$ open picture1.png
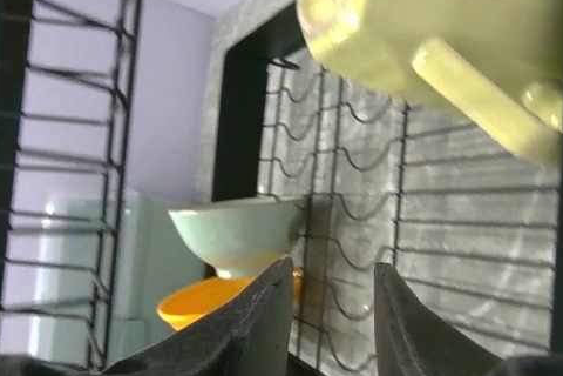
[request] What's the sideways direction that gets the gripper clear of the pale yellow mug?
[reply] left
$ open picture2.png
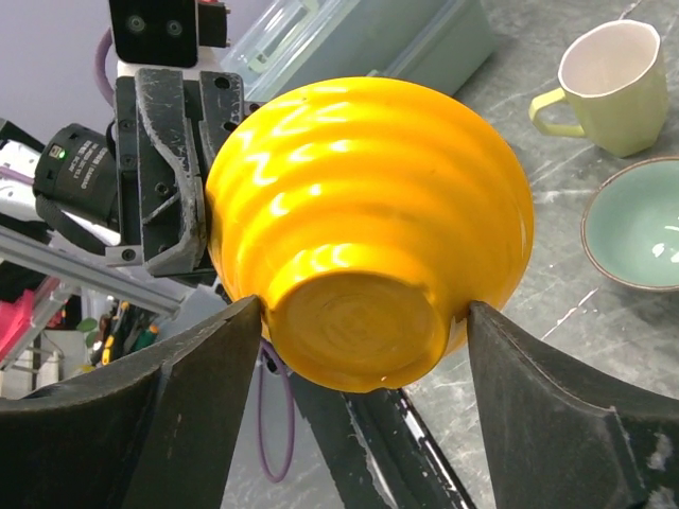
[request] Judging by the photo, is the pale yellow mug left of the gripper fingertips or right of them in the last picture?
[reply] right
